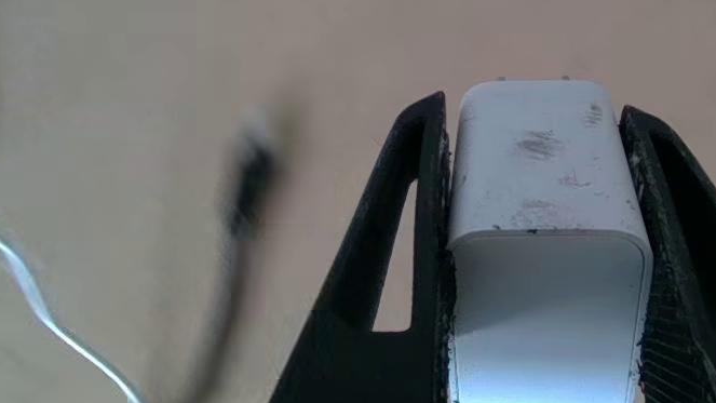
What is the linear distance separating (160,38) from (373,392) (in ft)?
0.821

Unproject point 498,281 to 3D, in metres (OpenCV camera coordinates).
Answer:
(0.020, 0.011, 0.100)

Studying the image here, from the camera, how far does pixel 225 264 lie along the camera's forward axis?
0.264 m

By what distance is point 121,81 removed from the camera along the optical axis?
29.7cm

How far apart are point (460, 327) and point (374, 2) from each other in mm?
197

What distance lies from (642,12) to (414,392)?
0.217 m

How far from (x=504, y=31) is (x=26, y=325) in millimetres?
206

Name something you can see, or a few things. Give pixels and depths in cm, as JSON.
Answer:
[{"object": "adapter", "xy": [537, 190], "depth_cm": 10.1}]

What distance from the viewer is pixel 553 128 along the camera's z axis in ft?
0.375

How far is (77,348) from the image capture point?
0.270 metres

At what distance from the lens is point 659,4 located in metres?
0.245

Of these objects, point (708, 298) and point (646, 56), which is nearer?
point (708, 298)

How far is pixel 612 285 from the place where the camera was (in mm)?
97

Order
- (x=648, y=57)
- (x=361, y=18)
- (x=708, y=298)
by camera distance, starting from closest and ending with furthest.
(x=708, y=298), (x=648, y=57), (x=361, y=18)

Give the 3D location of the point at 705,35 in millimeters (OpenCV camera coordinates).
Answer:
(127, -61, 237)

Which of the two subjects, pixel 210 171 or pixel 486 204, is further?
pixel 210 171

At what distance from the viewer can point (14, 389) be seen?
27.2 cm

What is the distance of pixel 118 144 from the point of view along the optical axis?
0.949ft
